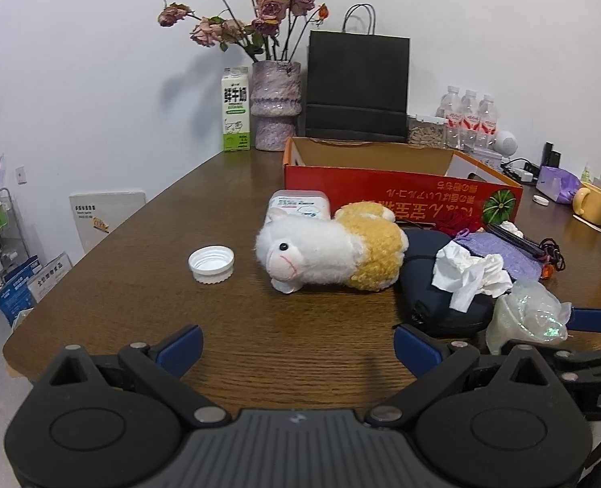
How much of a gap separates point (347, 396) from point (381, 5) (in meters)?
0.945

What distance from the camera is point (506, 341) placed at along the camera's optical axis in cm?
15.5

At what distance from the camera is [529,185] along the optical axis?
26.63 inches

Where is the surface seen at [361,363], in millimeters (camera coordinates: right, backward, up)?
(41, -187, -80)

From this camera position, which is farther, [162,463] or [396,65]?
[396,65]

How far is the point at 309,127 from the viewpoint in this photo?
740mm

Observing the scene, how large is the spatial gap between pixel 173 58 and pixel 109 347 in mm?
929

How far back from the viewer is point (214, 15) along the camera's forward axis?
0.695 metres

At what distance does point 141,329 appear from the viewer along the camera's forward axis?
0.207 metres

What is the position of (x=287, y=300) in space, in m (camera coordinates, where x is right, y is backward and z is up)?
(-0.011, -0.246, -0.047)

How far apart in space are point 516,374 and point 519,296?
119 millimetres

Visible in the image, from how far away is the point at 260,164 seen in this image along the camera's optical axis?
2.117ft

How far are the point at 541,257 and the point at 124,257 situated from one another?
49.7cm

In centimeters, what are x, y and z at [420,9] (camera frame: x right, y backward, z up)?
(35.2, -63.1, 69.6)

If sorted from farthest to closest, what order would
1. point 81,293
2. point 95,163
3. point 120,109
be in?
point 95,163, point 120,109, point 81,293

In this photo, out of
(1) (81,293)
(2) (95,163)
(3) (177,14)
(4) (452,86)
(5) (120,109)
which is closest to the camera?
(1) (81,293)

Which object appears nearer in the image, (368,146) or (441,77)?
(368,146)

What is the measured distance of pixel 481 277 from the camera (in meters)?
0.167

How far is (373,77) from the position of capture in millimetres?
665

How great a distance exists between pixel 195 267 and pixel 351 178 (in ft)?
0.651

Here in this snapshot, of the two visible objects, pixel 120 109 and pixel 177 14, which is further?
pixel 120 109

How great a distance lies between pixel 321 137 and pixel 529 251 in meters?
0.586

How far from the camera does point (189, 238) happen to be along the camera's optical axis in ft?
1.113
